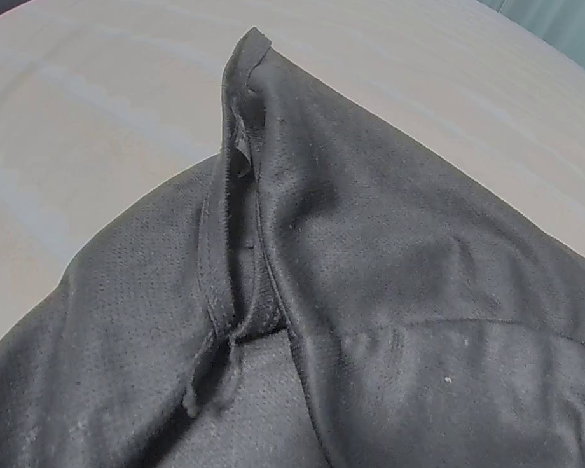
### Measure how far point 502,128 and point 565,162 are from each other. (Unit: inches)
My estimate is 2.9 in.

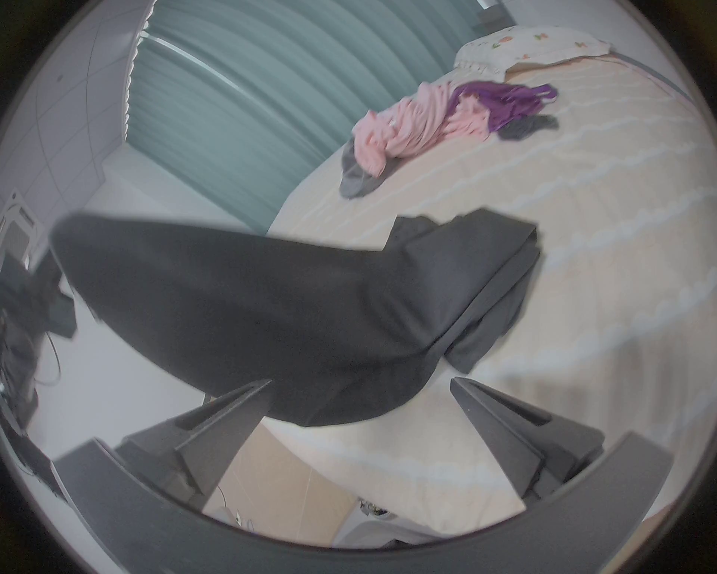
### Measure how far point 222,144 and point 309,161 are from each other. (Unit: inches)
My estimate is 37.7 in.

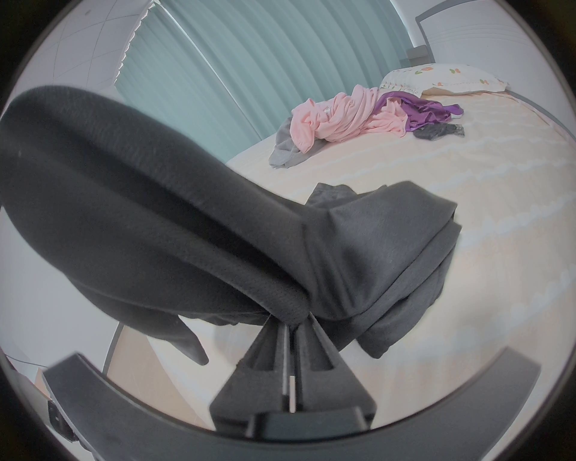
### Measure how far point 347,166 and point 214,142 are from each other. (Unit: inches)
My estimate is 82.0 in.

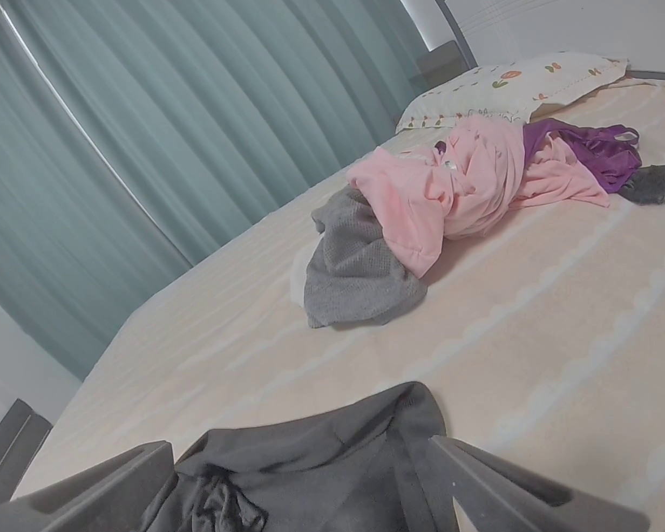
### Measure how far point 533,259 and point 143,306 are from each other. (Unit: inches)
My estimate is 55.7 in.

